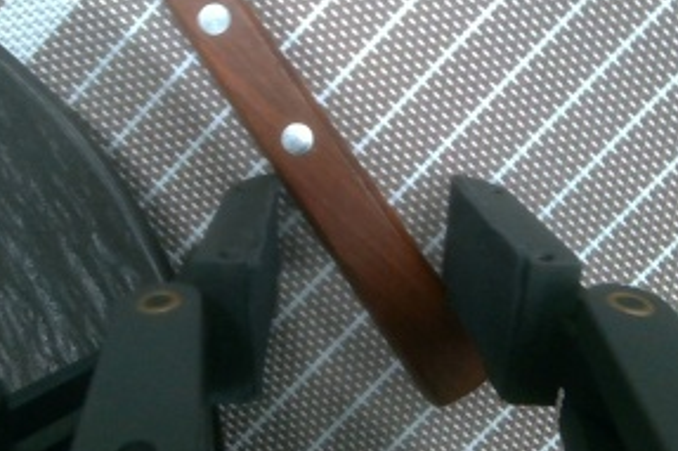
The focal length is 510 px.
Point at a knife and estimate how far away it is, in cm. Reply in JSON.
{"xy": [324, 180], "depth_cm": 9.4}
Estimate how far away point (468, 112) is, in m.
0.10
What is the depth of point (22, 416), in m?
0.06
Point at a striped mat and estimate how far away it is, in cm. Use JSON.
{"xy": [572, 62], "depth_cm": 10.4}
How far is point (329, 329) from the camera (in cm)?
11.0
